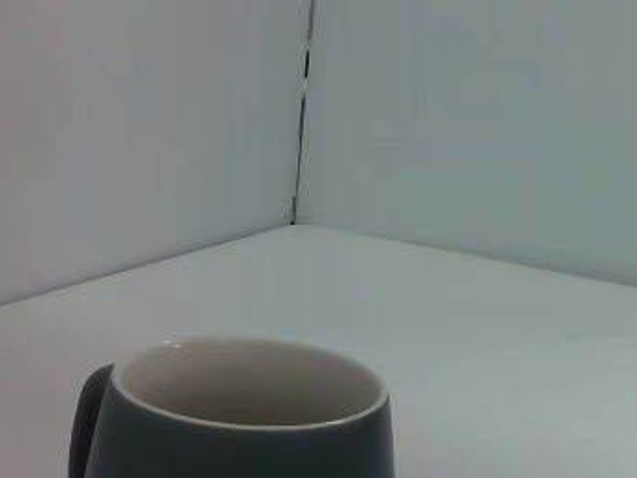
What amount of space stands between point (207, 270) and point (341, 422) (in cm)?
51.4

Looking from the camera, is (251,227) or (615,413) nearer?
(615,413)

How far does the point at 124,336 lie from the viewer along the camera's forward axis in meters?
0.646

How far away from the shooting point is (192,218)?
2.771 feet

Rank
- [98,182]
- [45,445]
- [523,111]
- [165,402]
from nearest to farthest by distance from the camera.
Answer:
1. [165,402]
2. [45,445]
3. [98,182]
4. [523,111]

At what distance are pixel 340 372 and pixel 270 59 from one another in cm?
58.6

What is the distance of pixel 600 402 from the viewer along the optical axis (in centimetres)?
59.9

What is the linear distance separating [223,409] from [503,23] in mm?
599

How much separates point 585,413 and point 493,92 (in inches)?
15.12

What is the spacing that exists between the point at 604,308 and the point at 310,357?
0.477m

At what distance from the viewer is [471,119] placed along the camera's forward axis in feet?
3.006

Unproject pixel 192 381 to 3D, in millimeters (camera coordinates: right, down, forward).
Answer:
(-39, 44, 360)

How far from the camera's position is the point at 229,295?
74.9 cm

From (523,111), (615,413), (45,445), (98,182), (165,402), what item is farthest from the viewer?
(523,111)

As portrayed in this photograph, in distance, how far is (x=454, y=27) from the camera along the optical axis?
0.910 m

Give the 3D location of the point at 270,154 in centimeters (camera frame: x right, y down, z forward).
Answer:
(-3.9, -6.9, 93.5)

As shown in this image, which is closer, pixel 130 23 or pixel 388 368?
pixel 388 368

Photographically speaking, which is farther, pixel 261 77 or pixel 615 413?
pixel 261 77

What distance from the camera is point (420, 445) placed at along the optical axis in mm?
522

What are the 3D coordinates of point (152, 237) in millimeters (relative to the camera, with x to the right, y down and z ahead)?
(-116, -1, 805)

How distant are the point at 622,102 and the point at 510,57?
95mm

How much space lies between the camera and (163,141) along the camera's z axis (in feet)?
2.619

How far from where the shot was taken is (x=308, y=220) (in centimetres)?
99.4
